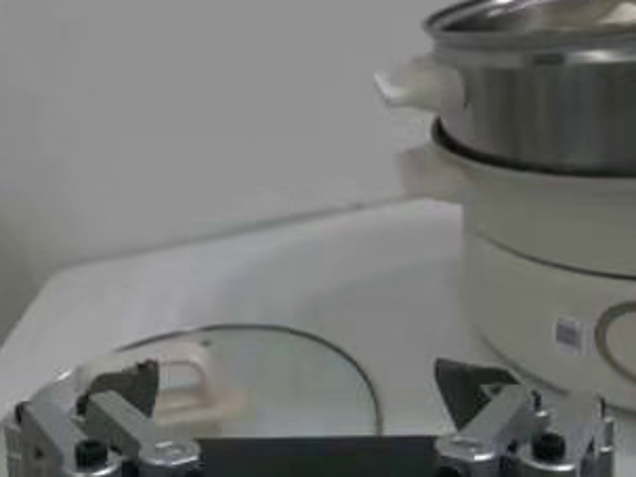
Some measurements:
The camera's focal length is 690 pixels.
> How far is the surface at (276, 249) to the surface at (3, 387)? Give it in cm.
29.7
> Tell me how far into the scene the surface at (171, 150) sits, measured from the camera. Give it in cm.
75.0
> What is the depth value of the surface at (276, 249)? Give it in cm.
72.4
> Is it the case that the surface at (618, 154) is closer to the camera than the surface at (198, 188)? Return a boolean.
True
> Do you think the surface at (607, 295) or the surface at (171, 223) is closer to the camera?
surface at (607, 295)
> What's the range from the camera to the surface at (3, 387)? Give it in cm.
54.8
> What's the as-the-crow-flies distance from the surface at (198, 188) to the surface at (171, 150)? Give it in cm.
5.2
